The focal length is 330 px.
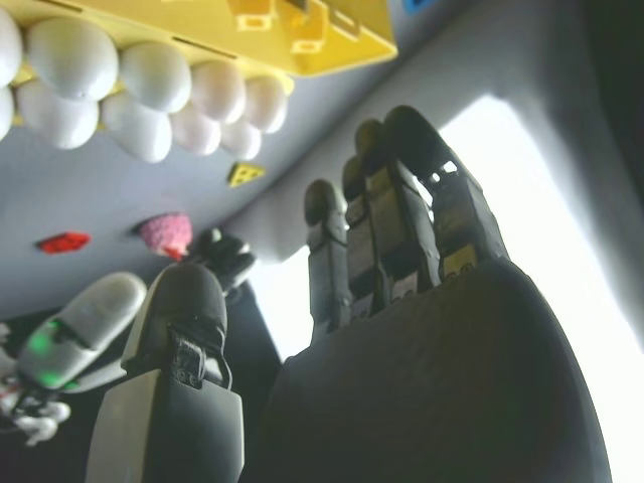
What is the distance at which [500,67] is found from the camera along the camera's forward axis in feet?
1.047

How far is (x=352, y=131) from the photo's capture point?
0.417m

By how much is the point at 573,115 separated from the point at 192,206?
0.465 m

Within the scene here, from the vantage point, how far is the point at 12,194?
0.273m

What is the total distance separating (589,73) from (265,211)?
445 mm

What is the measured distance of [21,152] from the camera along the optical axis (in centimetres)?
23.6

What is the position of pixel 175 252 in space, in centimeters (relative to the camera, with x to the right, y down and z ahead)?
(-23.0, 0.2, 45.2)

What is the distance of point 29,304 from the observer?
0.532 meters

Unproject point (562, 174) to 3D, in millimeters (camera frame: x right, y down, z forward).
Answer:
(221, -76, 324)

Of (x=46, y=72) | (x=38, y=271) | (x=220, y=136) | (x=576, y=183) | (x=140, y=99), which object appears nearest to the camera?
(x=46, y=72)

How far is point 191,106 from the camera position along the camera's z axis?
220 millimetres

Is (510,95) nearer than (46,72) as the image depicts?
No

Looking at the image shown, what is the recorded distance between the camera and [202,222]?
0.544 m

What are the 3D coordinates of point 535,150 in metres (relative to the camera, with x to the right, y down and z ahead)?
(0.196, -0.102, 0.328)

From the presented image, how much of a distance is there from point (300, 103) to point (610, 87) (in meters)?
0.291

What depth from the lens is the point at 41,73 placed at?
145mm

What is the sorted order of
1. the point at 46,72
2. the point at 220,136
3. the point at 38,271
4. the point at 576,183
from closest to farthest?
the point at 46,72, the point at 220,136, the point at 576,183, the point at 38,271

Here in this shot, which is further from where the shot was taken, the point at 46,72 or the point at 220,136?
the point at 220,136

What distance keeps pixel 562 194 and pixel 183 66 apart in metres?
0.350

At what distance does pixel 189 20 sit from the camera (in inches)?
6.95

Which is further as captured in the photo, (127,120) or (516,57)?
(516,57)

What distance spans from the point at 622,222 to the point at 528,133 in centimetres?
12.5

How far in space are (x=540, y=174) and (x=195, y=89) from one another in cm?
32.4
